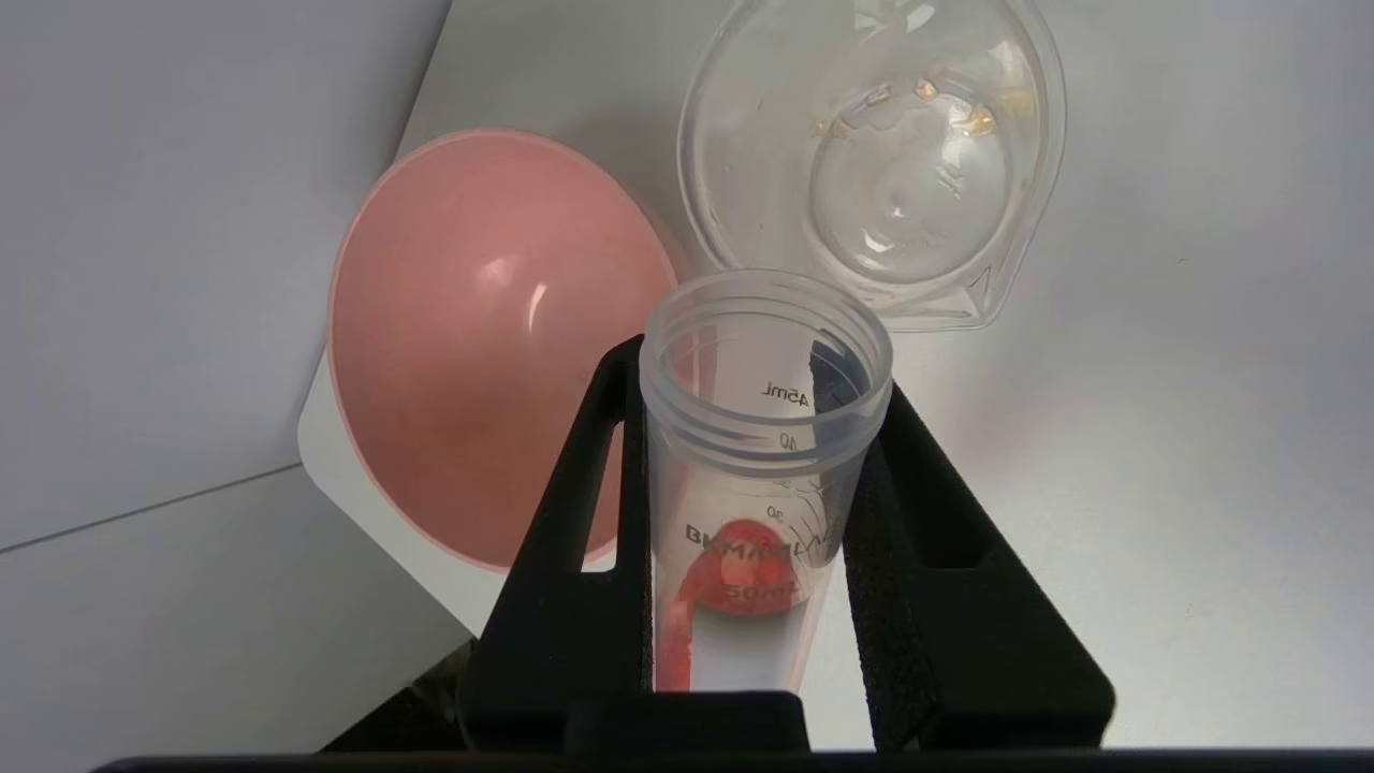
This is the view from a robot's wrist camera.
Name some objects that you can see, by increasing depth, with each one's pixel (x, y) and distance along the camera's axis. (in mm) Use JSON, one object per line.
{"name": "clear plastic container", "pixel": [904, 156], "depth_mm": 240}
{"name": "pink bowl", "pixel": [480, 288], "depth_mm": 293}

